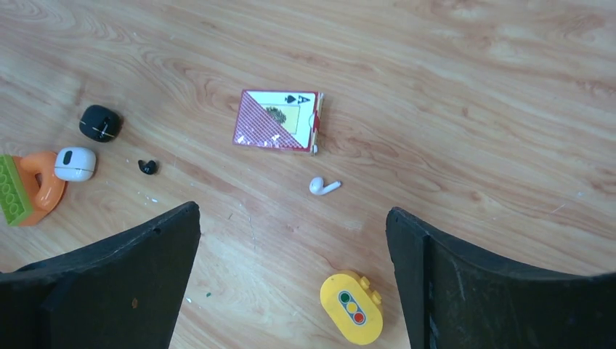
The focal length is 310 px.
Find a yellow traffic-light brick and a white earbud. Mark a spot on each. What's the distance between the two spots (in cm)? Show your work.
Yellow traffic-light brick: at (351, 307), depth ≈ 27.0 cm
White earbud: at (317, 187), depth ≈ 32.0 cm
Offset across the image ≈ 10.7 cm
Depth offset = 32.0 - 27.0 = 5.0 cm
Straight-line distance = √(offset across the image² + depth offset²) = √(10.7² + 5.0²) = 11.8 cm
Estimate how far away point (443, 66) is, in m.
0.32
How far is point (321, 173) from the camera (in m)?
0.33
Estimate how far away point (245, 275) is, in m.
0.33
